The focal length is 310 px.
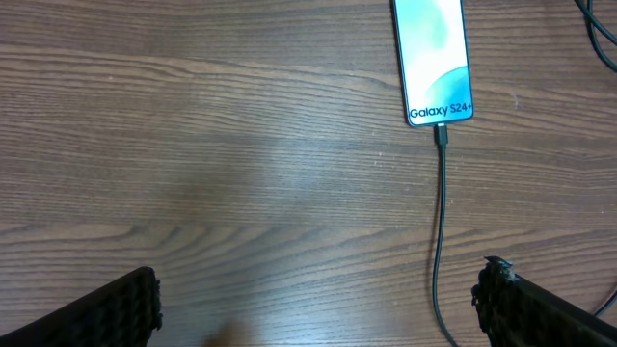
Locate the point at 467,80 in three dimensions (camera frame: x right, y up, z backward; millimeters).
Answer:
(169, 100, -333)

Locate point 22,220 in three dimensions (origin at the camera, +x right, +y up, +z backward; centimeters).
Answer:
(-26.8, -4.3, -29.0)

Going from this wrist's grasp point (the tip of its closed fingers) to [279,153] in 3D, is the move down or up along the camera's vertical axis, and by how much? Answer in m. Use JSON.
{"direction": "up", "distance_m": 0.054}

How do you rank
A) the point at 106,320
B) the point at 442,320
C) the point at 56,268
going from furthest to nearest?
the point at 442,320, the point at 56,268, the point at 106,320

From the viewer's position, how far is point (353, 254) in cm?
33.3

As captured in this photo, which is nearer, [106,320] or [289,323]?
[106,320]

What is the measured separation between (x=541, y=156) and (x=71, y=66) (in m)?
0.502

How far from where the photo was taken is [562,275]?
0.369 m

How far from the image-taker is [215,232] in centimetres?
31.4

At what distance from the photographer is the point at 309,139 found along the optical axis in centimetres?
32.2

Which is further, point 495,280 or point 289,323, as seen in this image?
point 289,323

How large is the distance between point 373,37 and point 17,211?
385 mm

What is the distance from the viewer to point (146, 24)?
0.297 metres

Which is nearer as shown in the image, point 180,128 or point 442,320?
point 180,128

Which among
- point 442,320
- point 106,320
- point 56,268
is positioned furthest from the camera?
point 442,320

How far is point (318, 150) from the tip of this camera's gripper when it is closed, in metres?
0.236

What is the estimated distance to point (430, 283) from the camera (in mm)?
346

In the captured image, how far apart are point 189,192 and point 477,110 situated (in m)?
0.320

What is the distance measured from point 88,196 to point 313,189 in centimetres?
21.8

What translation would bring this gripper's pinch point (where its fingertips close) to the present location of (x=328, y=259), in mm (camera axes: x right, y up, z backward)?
(21, -57, -235)

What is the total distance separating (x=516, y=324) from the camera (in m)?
0.080

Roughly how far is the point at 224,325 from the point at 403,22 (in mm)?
362

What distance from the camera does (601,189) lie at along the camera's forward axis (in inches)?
14.62

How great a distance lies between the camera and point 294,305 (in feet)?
1.073

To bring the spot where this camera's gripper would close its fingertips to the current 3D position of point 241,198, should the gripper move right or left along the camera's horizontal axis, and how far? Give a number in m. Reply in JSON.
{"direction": "left", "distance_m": 0.067}

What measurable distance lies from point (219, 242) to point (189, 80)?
0.533 ft

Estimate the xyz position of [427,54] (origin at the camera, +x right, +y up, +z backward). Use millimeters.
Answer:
(124, 126, -327)
